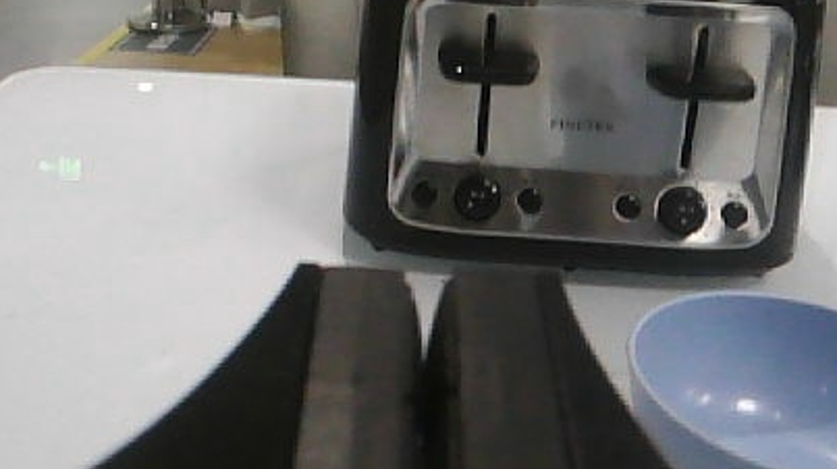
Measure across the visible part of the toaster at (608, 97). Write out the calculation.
True span: about 25.2 cm
Edge pixels: (357, 76), (810, 114)
Span in the image = sqrt((810 - 357)^2 + (114 - 76)^2) = 455 px
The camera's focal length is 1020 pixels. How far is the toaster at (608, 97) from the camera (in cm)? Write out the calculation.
Distance = focal length * true span / span in the image = 1020 * 25.2 / 455 = 56.5 cm
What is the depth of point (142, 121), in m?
0.798
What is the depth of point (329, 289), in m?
0.110
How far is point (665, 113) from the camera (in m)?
0.567
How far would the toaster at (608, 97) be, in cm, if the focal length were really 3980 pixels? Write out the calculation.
Distance = focal length * true span / span in the image = 3980 * 25.2 / 455 = 220.4 cm
